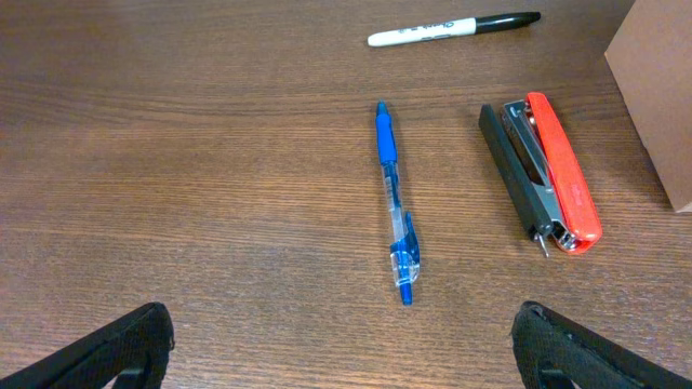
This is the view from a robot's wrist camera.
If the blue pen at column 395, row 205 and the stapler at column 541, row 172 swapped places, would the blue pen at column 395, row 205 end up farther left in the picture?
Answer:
no
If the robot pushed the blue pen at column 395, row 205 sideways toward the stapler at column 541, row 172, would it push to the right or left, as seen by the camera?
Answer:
right
